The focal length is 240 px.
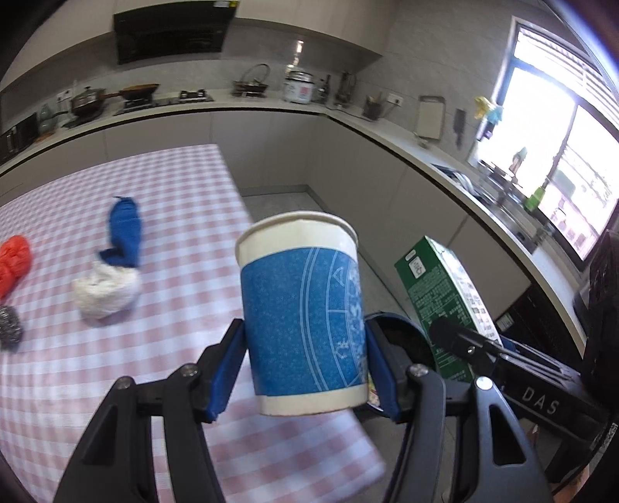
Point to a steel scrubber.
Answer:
(9, 323)

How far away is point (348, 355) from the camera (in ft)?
0.29

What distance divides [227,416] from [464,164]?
1818mm

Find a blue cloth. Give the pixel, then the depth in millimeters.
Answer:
[124, 232], 208 millimeters

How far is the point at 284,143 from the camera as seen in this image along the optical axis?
5.544 ft

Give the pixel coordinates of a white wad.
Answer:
(106, 290)

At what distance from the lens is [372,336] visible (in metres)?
0.10

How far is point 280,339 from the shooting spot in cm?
8.9

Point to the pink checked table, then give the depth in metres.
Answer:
(174, 217), 0.302 metres

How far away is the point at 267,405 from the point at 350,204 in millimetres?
1667

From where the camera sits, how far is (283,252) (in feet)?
0.32

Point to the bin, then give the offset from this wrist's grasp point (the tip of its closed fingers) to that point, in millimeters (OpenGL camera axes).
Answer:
(402,333), offset (245, -134, -387)

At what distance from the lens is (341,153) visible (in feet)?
5.12

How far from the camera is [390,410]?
6.7 cm

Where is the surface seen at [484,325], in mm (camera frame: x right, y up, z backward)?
(124, -42, -121)

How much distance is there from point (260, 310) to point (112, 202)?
389mm

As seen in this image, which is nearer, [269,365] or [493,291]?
[269,365]

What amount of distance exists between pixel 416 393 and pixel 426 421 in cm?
1.6

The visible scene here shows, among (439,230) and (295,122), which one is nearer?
(439,230)

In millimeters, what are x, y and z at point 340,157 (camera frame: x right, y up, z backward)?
(283, 775, -1590)

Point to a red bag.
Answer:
(14, 259)

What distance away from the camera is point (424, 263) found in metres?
0.16

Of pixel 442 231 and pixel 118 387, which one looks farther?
pixel 442 231
